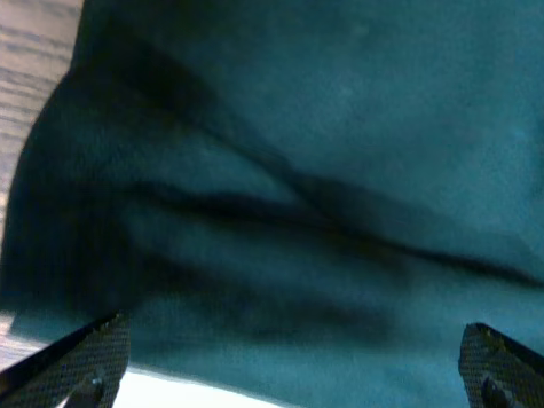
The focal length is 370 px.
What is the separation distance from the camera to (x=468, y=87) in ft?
0.36

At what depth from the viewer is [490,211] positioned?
130mm

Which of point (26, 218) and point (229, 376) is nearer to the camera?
point (26, 218)

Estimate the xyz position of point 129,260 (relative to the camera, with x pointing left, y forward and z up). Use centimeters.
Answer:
(4.8, 13.0, -1.9)

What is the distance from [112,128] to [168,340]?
0.08 m

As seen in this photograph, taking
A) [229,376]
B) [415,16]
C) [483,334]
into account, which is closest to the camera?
[483,334]

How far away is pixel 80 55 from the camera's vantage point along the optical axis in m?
0.11

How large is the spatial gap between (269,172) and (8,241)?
0.291 feet

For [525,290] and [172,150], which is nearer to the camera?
[172,150]

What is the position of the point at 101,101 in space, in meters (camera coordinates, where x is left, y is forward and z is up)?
(0.049, 0.111, 0.030)

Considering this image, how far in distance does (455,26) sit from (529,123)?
0.136 ft

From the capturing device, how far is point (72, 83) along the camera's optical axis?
0.361ft

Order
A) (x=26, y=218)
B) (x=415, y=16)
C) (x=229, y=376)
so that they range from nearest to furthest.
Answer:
(x=415, y=16)
(x=26, y=218)
(x=229, y=376)

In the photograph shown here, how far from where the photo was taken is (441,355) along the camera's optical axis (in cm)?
15.3

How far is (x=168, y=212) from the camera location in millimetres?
125

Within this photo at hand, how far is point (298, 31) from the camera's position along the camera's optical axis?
0.342 feet

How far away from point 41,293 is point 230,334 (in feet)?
0.22

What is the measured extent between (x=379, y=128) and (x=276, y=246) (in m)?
0.05

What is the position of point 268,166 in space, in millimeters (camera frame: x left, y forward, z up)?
(1, 123, 12)

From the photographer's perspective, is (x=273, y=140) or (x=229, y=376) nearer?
(x=273, y=140)

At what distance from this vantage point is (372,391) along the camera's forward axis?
6.46 inches

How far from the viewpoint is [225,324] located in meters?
0.14

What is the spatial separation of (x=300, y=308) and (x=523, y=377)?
82 millimetres
